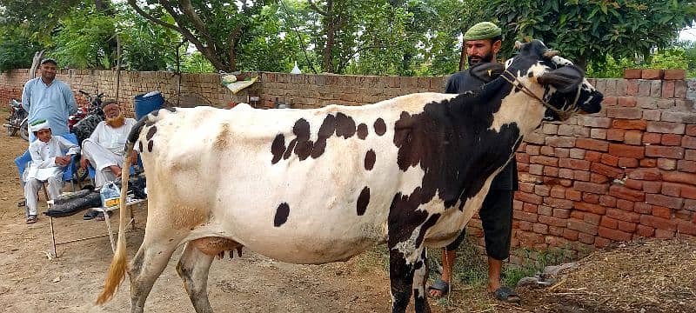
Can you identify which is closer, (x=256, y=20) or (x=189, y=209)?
(x=189, y=209)

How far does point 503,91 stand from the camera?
9.95 ft

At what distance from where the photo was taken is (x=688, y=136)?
3701mm

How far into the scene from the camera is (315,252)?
3.02 meters

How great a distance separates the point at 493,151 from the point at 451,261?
142 centimetres

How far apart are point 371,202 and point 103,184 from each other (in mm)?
3790

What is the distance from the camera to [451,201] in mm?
2984

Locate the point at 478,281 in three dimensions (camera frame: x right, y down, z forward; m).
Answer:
(1.11, 1.05, 4.30)

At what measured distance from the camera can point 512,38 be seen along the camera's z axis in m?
5.39

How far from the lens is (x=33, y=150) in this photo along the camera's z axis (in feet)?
20.9

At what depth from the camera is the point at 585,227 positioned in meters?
4.35

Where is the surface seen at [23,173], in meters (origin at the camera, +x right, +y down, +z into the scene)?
(-4.22, 0.22, 6.62)

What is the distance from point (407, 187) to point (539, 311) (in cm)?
145

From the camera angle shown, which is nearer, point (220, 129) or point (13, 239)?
point (220, 129)

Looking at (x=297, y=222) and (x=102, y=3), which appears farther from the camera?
(x=102, y=3)

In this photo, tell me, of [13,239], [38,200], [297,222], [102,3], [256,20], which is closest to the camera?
[297,222]

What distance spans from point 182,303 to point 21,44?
18.1m

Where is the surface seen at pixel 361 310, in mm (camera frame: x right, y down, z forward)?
(107, 1221, 4023)

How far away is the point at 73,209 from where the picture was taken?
5133mm

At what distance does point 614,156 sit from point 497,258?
1.34m

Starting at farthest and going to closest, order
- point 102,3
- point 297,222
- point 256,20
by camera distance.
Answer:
point 102,3
point 256,20
point 297,222

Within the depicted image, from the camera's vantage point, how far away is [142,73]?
11.0 m

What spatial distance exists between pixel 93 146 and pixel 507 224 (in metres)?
4.86
